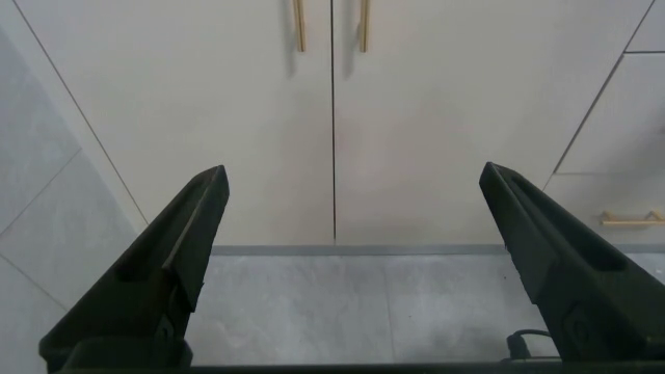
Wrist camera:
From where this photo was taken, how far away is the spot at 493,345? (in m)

0.717 m

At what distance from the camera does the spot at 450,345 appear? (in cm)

72.5 cm

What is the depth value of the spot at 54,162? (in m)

0.546 m

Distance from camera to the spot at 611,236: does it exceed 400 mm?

yes

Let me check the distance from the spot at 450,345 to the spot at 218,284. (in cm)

55.6 cm

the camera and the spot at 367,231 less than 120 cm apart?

yes

